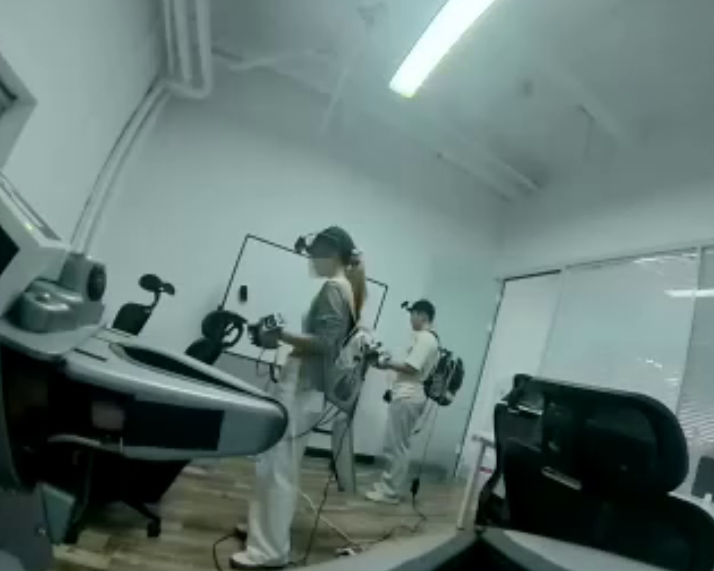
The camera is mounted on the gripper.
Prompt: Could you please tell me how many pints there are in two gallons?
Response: 16 pints

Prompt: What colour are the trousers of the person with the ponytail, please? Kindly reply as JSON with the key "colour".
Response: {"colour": "white"}

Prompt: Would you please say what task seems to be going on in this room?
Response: Two people wearing head-mounted gear seem to be trying out or recording with handheld devices.

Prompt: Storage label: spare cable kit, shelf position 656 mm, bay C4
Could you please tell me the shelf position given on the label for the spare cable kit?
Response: The shelf position on the label is 656 mm.

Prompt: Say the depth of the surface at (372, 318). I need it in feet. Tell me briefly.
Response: The estimated depth of the surface at (372, 318) from the camera is 11 feet.

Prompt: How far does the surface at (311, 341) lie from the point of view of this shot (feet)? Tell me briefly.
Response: The camera sees the surface at (311, 341) at a depth of 5 feet.

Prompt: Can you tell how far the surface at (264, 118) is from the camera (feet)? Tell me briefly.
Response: The distance between the lens and the surface at (264, 118) is 11 feet.

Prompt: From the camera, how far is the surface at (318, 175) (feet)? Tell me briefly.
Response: From where the picture was taken, the surface at (318, 175) is about 11 feet away.

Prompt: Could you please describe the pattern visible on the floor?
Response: The floor has a wood-grain pattern laid out in planks.

